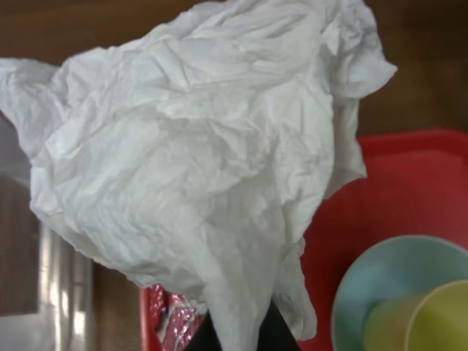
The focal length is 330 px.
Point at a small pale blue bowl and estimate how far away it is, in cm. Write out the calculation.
Position in the image: (411, 263)
Endpoints: (331, 327), (466, 251)
Apparent span = √((466 - 331)² + (327 - 251)²) = 155 px
Actual span ≈ 9.9 cm
Distance = focal length × actual span / apparent span = 330 × 9.9 / 155 = 21.1 cm
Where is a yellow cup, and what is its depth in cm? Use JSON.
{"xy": [465, 324], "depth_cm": 18.3}
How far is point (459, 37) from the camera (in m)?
0.33
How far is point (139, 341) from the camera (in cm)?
22.9
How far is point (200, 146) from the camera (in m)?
0.09
